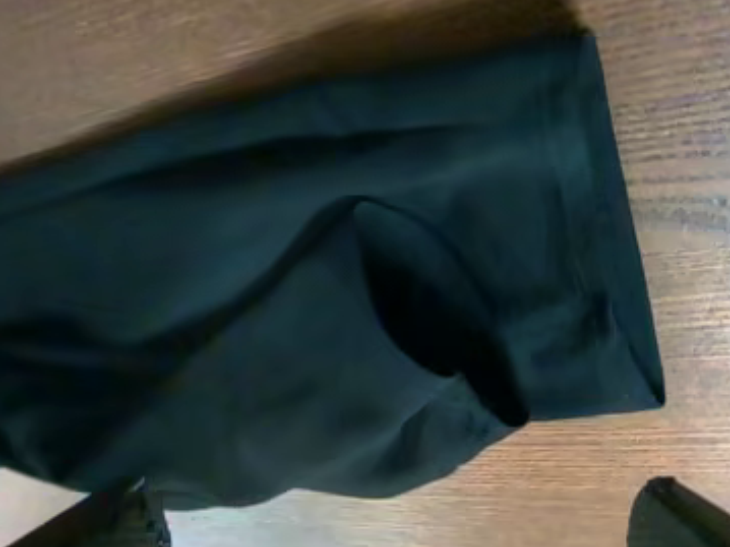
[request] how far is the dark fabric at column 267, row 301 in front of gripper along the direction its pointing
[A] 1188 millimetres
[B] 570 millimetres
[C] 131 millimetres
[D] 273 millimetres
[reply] [C]
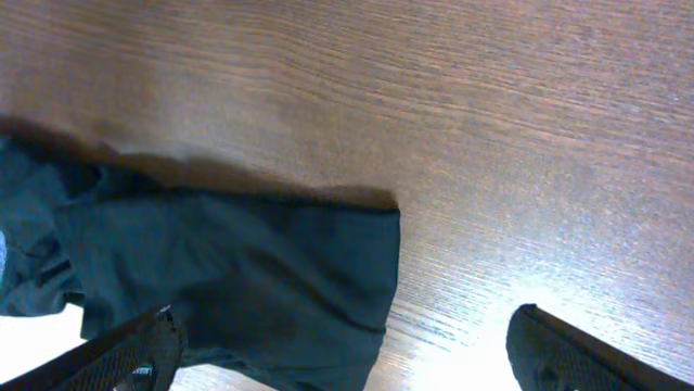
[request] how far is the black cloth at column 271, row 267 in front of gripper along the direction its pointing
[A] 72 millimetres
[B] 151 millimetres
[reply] [B]
